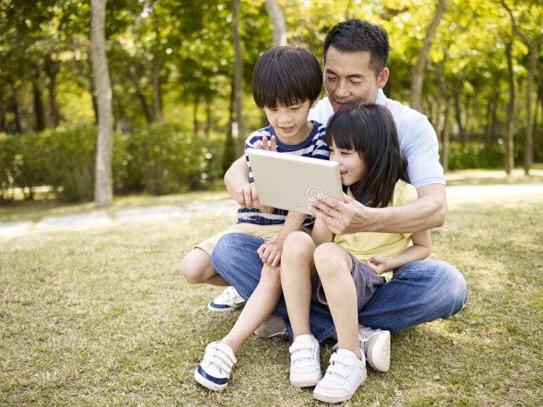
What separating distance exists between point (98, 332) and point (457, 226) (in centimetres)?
348

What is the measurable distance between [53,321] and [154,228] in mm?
2756

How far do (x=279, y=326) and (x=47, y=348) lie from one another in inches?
45.4

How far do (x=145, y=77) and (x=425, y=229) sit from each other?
48.1 feet

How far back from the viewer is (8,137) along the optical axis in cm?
884

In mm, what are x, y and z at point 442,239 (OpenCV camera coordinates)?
(1507, 319, 4188)

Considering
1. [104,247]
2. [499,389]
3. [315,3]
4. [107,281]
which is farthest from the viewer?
[315,3]

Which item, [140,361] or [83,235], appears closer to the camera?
[140,361]

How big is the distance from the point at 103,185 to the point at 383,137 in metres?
6.71

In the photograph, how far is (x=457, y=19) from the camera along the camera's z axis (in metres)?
9.30

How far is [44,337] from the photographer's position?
2494mm

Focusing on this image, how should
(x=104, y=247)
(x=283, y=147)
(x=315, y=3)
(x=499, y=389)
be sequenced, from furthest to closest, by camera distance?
(x=315, y=3) > (x=104, y=247) > (x=283, y=147) > (x=499, y=389)

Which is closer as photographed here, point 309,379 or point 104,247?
point 309,379

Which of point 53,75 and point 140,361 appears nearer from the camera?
point 140,361

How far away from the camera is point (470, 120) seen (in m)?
28.1

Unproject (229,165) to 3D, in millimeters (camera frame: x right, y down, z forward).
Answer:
(-1273, -1150, 14281)

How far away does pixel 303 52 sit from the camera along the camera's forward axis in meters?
2.29

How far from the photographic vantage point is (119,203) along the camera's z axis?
8.48m

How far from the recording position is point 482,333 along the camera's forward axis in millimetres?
2420

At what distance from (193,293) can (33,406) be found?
4.63 feet

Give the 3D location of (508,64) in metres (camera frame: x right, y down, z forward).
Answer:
(5.57, -3.28, 11.19)

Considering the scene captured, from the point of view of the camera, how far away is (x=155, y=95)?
40.9 feet

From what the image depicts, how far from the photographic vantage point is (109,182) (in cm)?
805
